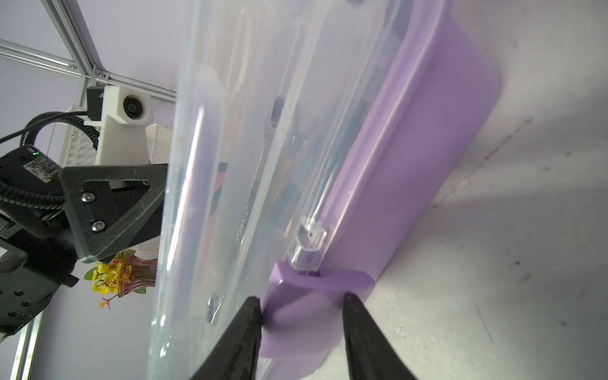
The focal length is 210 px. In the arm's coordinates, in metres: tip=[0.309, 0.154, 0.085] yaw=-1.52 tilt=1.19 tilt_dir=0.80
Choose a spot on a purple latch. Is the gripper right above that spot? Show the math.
Purple latch: pixel (302, 316)
Where the gripper would land: (301, 308)
Offset right in the image ≈ 0.003 m
Offset up in the image ≈ -0.002 m
Image right, in the arm's axes = (cos(yaw), sin(yaw)) = (cos(-1.52), sin(-1.52)) = (0.051, -0.999)
Image up, in the arm's axes = (-sin(yaw), cos(yaw)) = (0.999, 0.051)
Move = offset right × image right + offset up × image up = 0.003 × (0.051, -0.999) + (-0.002) × (0.999, 0.051) = (-0.002, -0.003) m
Target = tip + move = (0.309, 0.154) + (-0.002, -0.003) = (0.307, 0.151) m
Length of the move = √((-0.002)² + (-0.003)²) = 0.004 m
Lined up (within 0.02 m)? 0.004 < 0.02, so yes
